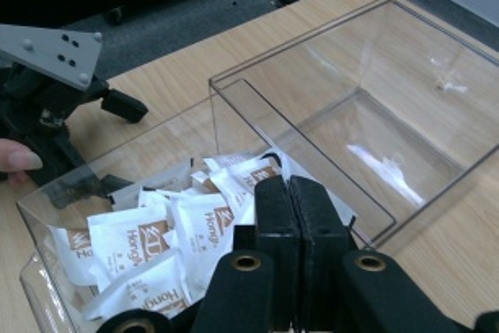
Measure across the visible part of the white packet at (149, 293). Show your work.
Physical span ~ 4.7 cm
Opposite edges: (104, 318), (184, 276)
Span in the image = sqrt((184 - 104)**2 + (318 - 276)**2) = 90 px
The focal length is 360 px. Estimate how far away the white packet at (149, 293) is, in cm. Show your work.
Depth = focal length * physical span / span in the image = 360 * 4.7 / 90 = 18.8 cm
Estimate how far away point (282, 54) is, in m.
0.270
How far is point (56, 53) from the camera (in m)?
0.233
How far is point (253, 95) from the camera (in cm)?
24.2
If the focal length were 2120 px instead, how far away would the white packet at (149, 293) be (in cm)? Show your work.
Depth = focal length * physical span / span in the image = 2120 * 4.7 / 90 = 110.7 cm
